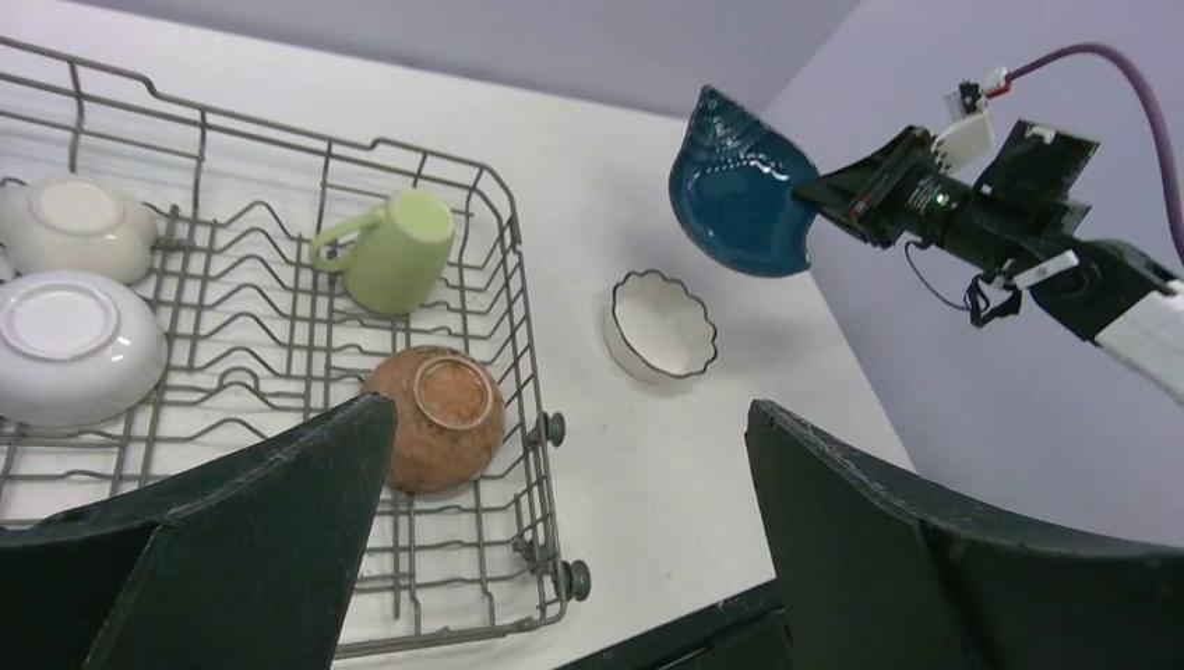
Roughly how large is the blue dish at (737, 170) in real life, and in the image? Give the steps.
Physical span ≈ 15.0 cm
Edge pixels: (674, 160), (815, 211)
Span in the image = √((815 - 674)² + (211 - 160)²) = 150 px
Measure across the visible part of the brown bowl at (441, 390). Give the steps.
Physical span ≈ 11.7 cm
Edge pixels: (418, 346), (459, 484)
Span in the image = √((459 - 418)² + (484 - 346)²) = 144 px
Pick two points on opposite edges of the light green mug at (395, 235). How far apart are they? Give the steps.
Physical span ≈ 11.5 cm
Edge pixels: (350, 292), (429, 195)
Span in the image = √((429 - 350)² + (292 - 195)²) = 125 px
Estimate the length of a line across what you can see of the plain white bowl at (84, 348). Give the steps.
Physical span ≈ 10.4 cm
Edge pixels: (83, 272), (83, 425)
Span in the image = 425 - 272 = 153 px
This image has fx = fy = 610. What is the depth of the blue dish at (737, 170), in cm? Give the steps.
Distance = focal length · physical span / span in the image = 610 · 15.0 / 150 = 61.0 cm
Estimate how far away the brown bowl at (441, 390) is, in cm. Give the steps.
Distance = focal length · physical span / span in the image = 610 · 11.7 / 144 = 49.6 cm
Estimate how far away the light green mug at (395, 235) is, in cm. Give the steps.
Distance = focal length · physical span / span in the image = 610 · 11.5 / 125 = 56.1 cm
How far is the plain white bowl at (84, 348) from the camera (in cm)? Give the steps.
Distance = focal length · physical span / span in the image = 610 · 10.4 / 153 = 41.5 cm
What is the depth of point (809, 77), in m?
0.995
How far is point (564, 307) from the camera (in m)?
0.687
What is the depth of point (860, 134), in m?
0.927
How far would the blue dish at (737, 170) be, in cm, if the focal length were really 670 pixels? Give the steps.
Distance = focal length · physical span / span in the image = 670 · 15.0 / 150 = 67.0 cm
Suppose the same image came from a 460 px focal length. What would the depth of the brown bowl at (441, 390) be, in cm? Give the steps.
Distance = focal length · physical span / span in the image = 460 · 11.7 / 144 = 37.4 cm
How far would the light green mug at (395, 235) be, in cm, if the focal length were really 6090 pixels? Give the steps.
Distance = focal length · physical span / span in the image = 6090 · 11.5 / 125 = 560.3 cm
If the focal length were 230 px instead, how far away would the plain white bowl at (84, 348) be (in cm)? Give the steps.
Distance = focal length · physical span / span in the image = 230 · 10.4 / 153 = 15.6 cm
